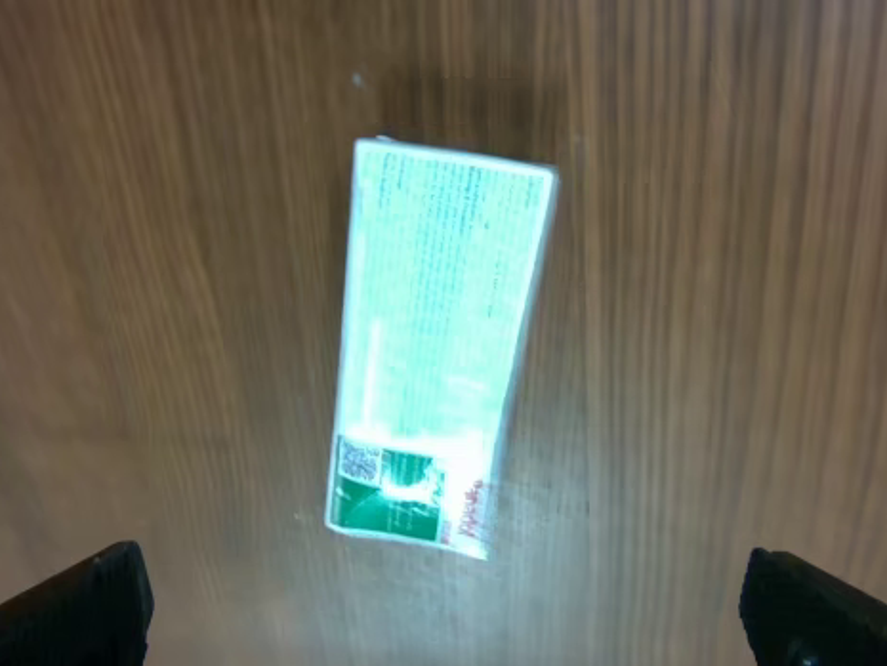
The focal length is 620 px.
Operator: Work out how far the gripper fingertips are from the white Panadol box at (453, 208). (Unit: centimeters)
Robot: about 9.3 centimeters
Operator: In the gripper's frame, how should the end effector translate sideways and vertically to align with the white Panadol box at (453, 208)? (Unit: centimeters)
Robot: 0.3 centimeters left, then 3.6 centimeters up
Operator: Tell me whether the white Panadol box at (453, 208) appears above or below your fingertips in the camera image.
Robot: above
